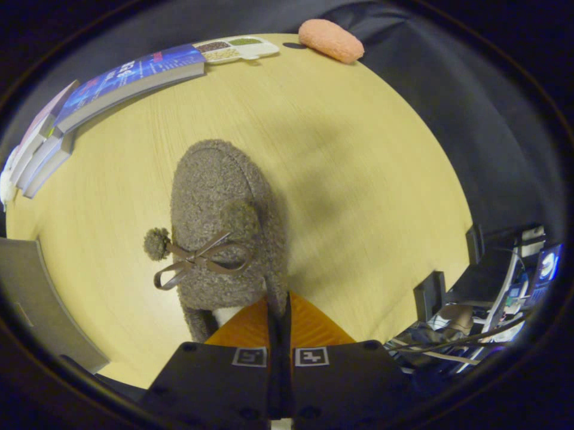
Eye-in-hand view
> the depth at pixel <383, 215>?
21.8 cm
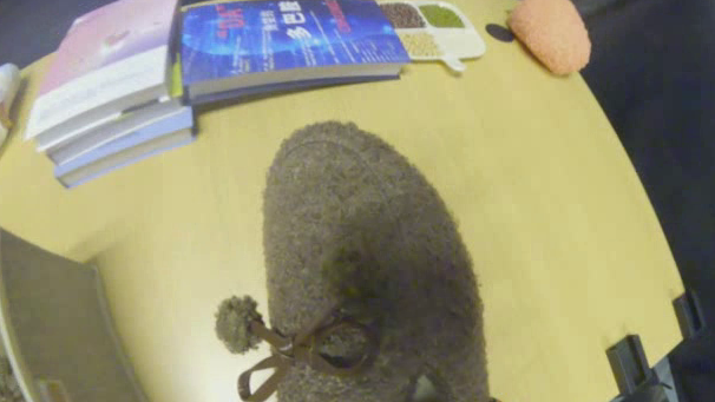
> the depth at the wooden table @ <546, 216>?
44.0 cm
